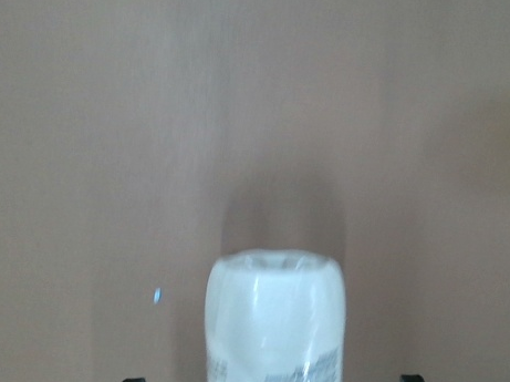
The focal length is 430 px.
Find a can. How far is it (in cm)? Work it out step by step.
Location: (276, 303)
Opposite edges: (207, 370), (341, 370)
Span in the image = 341 − 207 = 134 px
Actual span ≈ 6.9 cm
Distance from the camera = focal length × actual span ÷ span in the image = 430 × 6.9 ÷ 134 = 22.1 cm
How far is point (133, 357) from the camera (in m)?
0.264
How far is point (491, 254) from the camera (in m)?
0.281
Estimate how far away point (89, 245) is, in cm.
25.4
